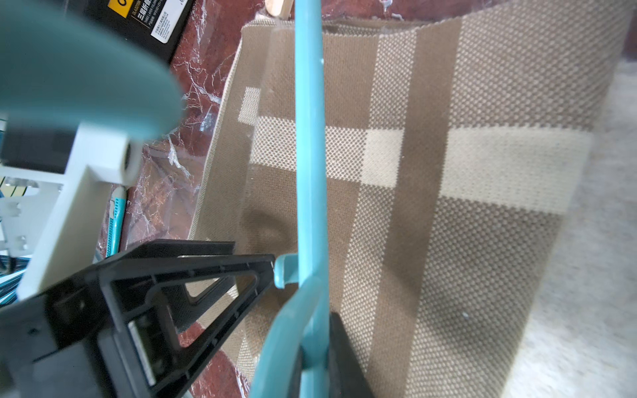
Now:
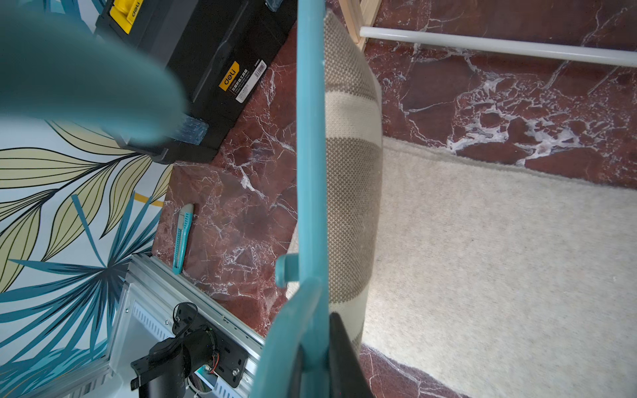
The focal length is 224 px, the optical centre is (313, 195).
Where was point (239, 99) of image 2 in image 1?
[158, 35]
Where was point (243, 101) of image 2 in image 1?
[167, 41]
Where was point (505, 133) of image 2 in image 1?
out of view
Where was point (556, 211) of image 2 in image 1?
out of view
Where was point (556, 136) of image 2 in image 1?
out of view
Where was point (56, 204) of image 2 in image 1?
out of view
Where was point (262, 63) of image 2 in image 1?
out of view
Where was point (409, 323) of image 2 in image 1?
out of view
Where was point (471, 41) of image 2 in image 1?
out of view
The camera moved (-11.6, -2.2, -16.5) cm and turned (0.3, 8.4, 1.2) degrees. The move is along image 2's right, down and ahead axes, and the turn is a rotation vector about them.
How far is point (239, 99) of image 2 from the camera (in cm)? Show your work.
In image 1: (158, 35)
Lens distortion: small, but non-square pixels can throw off triangulation
Depth by eye ≈ 44.2 cm
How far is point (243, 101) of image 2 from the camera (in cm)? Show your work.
In image 1: (167, 41)
Lens distortion: small, but non-square pixels can throw off triangulation
Depth by eye ≈ 45.3 cm
